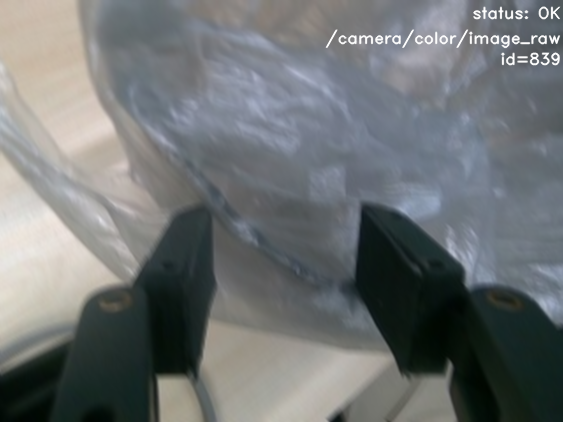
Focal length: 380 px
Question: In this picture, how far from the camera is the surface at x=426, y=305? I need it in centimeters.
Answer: 7.7

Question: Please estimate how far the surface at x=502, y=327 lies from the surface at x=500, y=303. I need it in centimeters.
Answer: 0.8

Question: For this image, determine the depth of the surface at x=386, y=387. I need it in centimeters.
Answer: 46.8

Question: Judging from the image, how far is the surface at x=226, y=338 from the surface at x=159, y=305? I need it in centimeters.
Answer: 28.4

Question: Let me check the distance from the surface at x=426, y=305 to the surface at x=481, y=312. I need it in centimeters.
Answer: 1.2

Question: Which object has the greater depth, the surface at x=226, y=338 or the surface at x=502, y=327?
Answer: surface at x=226, y=338

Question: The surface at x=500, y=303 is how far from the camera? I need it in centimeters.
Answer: 7.1

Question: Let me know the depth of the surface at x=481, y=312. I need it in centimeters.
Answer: 6.7

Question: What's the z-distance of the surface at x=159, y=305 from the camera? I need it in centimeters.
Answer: 7.1

